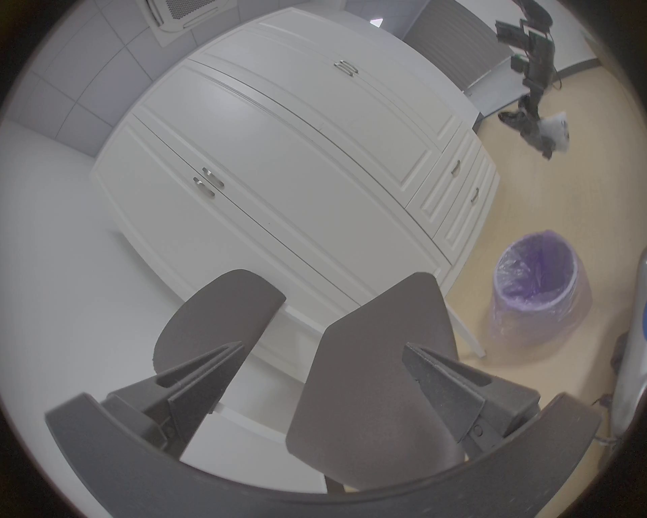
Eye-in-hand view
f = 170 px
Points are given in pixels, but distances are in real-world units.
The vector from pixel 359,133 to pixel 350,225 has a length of 0.376 m.
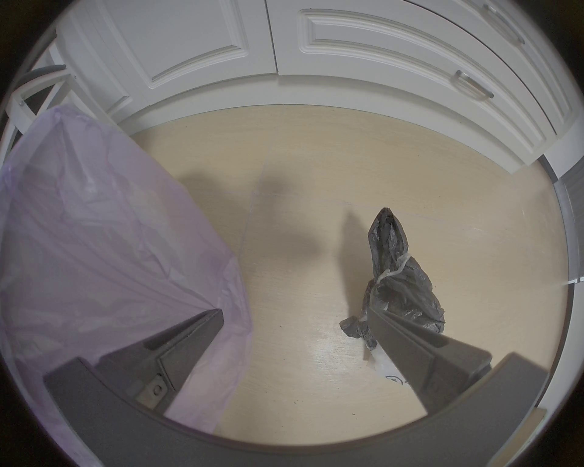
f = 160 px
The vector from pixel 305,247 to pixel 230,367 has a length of 0.217 m.
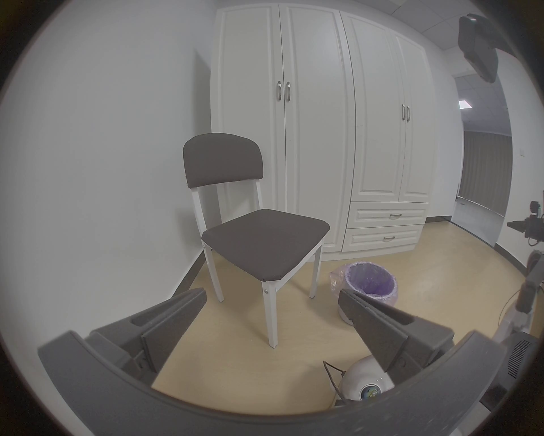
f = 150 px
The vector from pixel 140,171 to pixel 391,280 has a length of 1.148 m.
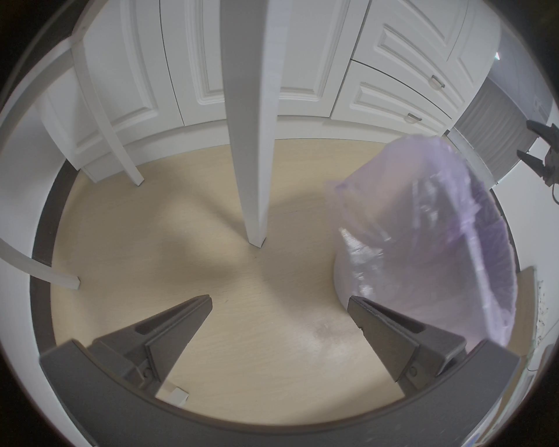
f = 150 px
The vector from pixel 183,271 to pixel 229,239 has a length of 0.104 m.
